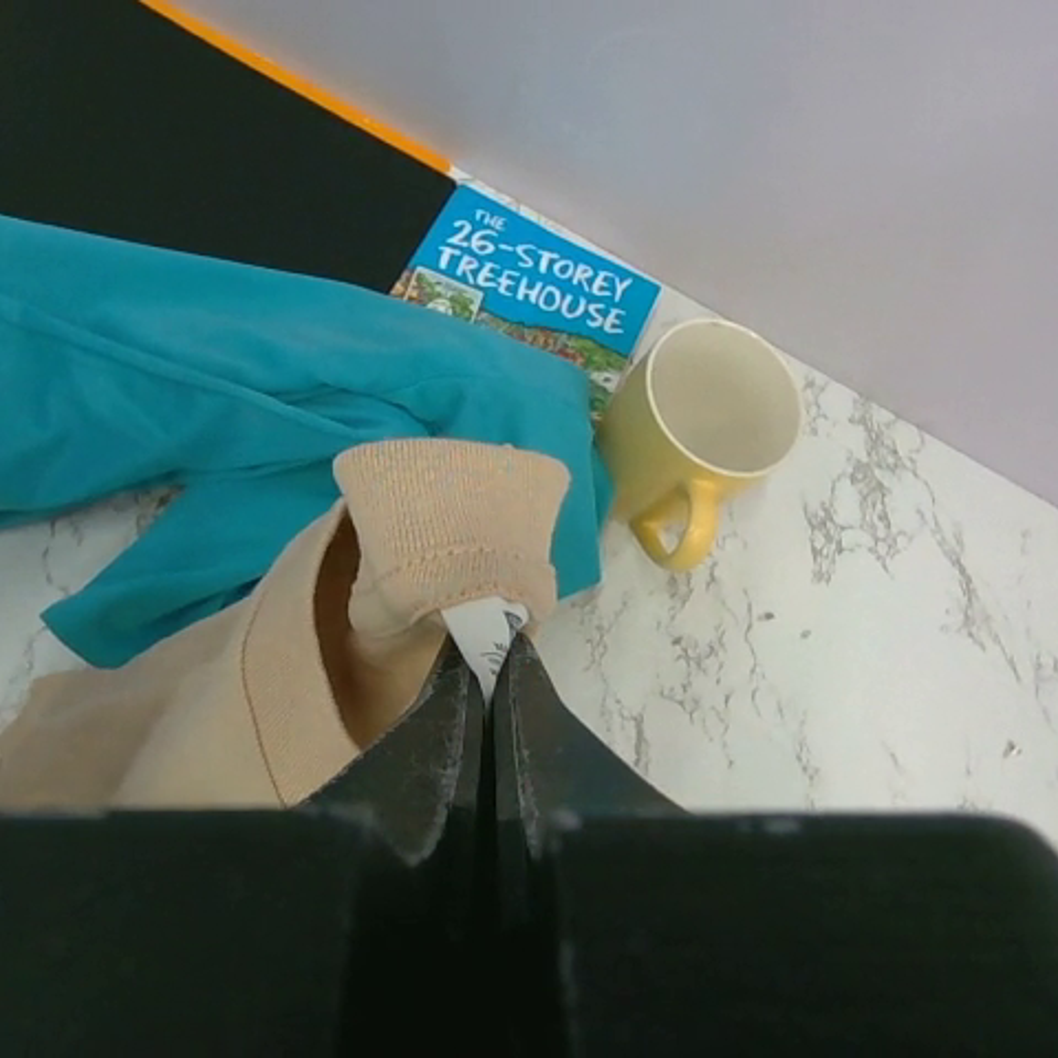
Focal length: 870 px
Report x, y, z in centimeters for the yellow mug, relative to the camera, with axes x forward, y right, z down.
Answer:
(43.1, 9.8, -5.6)
